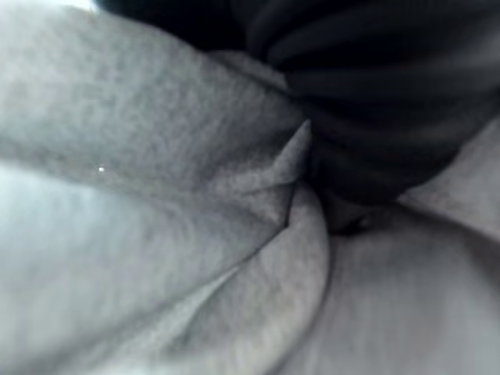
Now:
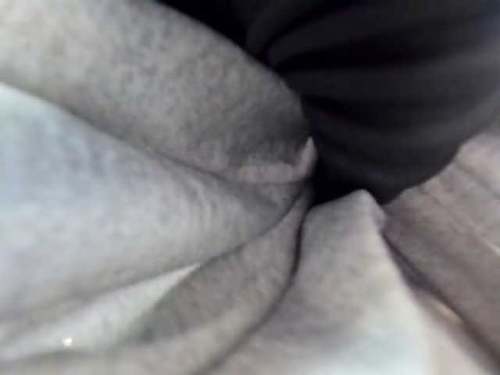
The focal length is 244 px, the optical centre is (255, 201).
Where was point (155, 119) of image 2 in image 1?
moved
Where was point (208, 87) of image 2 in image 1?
moved
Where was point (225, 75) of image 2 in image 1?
moved
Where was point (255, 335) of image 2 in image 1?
out of view
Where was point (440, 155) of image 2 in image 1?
on the gripper
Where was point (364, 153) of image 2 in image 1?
on the gripper
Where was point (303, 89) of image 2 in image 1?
on the gripper
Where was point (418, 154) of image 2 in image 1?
on the gripper
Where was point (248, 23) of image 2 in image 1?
on the gripper
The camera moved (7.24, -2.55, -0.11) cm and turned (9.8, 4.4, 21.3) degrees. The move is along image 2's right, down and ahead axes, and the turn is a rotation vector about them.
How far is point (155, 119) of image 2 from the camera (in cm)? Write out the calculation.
Match in image 1: it moved, so can't triangulate
Depth by eye: about 6.4 cm
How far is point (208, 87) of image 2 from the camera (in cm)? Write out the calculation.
Match in image 1: it moved, so can't triangulate
Depth by eye: about 6.7 cm
